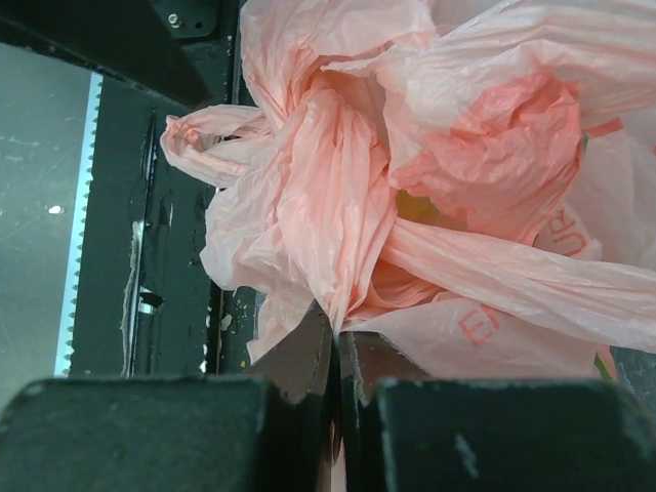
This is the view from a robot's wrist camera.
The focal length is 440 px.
what depth is the point at <525, 165> at -> 98 millimeters
Tell me the distance from the camera to the point at <624, 67>. -> 91 millimeters
closest to cam between the point at <111, 283> and the point at <347, 289>? -> The point at <347, 289>
please estimate depth for the point at <376, 107> -> 117 millimeters
How much extra depth does the point at <65, 137> have over the point at <400, 133>? -> 275 millimeters
How far do you reckon the point at <400, 133> is from the point at <111, 283>? -> 313 millimeters
